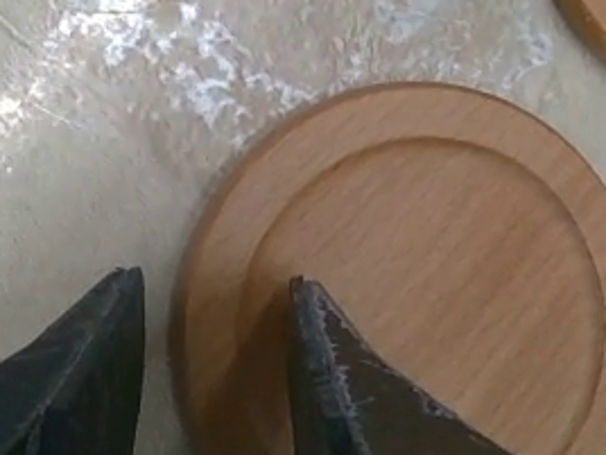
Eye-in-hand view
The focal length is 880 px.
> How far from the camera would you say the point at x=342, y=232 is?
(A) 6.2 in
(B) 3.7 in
(A)
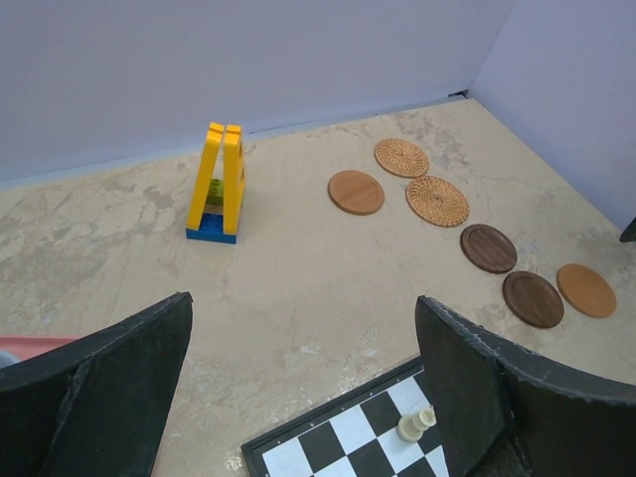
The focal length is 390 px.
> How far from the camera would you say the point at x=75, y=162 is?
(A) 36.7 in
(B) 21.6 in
(B)
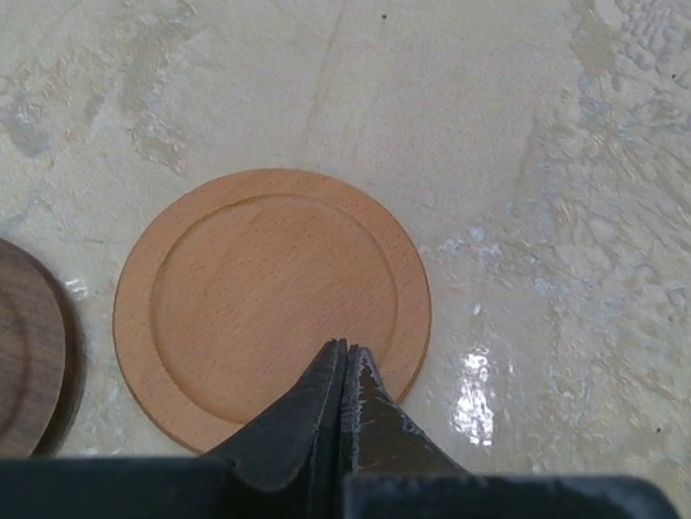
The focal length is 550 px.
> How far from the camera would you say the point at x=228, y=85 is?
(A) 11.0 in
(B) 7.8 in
(B)
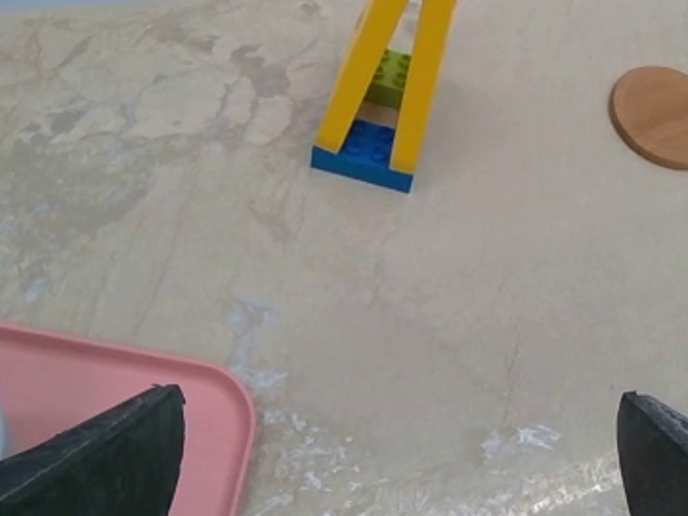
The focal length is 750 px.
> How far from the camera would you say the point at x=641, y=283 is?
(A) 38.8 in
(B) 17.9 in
(B)
